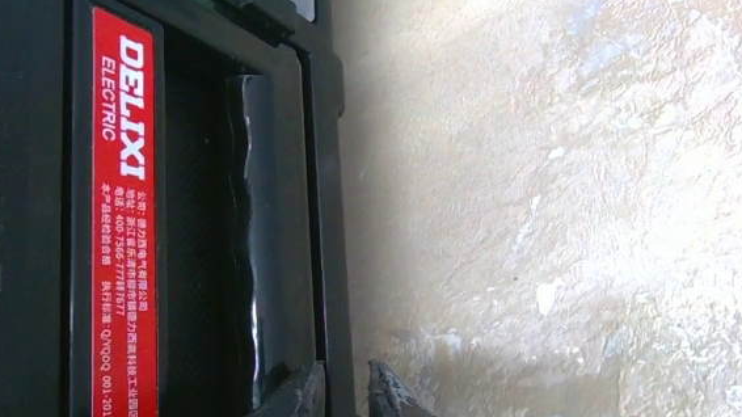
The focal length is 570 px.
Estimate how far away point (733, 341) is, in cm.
17.4
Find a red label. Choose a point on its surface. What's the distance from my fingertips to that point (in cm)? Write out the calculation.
Where the fingertips would meet: pixel (340, 379), depth ≈ 14.8 cm
Red label: pixel (125, 218), depth ≈ 10.6 cm
Forward = object depth - fingertip depth = 10.6 - 14.8 = -4.2 cm
Right of the fingertips ≈ -4.0 cm
Down from the fingertips ≈ -3.7 cm
Distance = √(forward² + right² + down²) = √((-4.2)² + (-4.0)² + (-3.7)²) = 6.9 cm
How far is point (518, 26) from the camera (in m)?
0.214
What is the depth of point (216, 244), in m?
0.145
